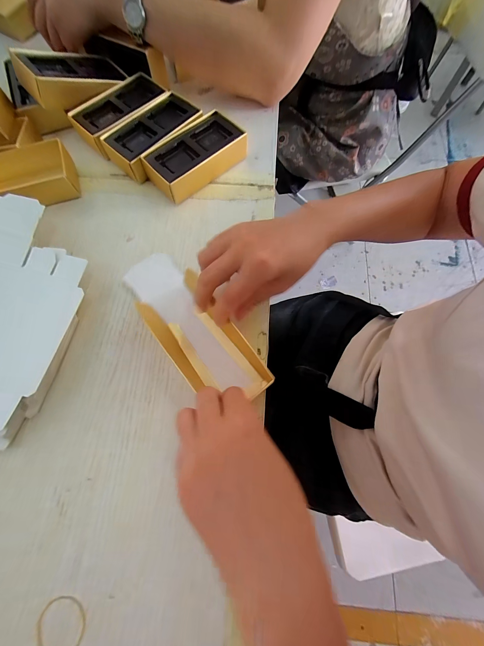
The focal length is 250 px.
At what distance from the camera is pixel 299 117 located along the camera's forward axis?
0.589m

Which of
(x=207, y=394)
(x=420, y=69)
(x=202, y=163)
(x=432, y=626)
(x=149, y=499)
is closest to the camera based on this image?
(x=207, y=394)

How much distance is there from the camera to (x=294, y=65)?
30.5 centimetres

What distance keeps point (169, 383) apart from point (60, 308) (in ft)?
0.402

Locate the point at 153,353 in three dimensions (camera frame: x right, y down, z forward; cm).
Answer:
(-8.8, 3.0, 24.4)

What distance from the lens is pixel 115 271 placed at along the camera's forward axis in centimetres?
26.8

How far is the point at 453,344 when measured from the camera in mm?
215

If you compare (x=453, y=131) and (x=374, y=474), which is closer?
(x=374, y=474)

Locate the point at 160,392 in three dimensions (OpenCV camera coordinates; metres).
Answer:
(-0.076, 0.065, 0.231)

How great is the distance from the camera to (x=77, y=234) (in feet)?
0.937

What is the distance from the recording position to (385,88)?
54.7 cm

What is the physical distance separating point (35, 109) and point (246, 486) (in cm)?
47.5

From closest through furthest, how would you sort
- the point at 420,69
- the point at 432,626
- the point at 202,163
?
1. the point at 202,163
2. the point at 420,69
3. the point at 432,626

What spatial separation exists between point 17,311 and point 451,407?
393mm

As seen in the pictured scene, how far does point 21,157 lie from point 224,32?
28.0 centimetres

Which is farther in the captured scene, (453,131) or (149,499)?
(453,131)

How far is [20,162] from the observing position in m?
0.294

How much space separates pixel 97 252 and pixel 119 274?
4.3 cm

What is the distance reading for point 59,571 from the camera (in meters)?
0.190

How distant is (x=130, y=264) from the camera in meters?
0.268

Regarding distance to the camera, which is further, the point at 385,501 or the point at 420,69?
the point at 420,69

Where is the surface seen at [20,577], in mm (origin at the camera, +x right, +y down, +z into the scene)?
(-170, 195, 190)

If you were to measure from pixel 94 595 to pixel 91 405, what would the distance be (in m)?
0.139
